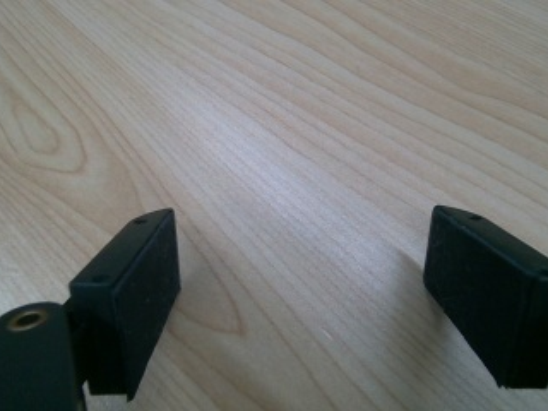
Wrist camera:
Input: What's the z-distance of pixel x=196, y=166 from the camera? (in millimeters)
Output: about 127 millimeters
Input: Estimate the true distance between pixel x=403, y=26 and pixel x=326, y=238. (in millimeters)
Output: about 112 millimeters
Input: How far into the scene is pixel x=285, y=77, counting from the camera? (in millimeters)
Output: about 149 millimeters
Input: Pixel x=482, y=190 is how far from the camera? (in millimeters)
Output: about 124 millimeters
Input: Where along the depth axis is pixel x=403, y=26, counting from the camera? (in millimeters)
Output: about 166 millimeters
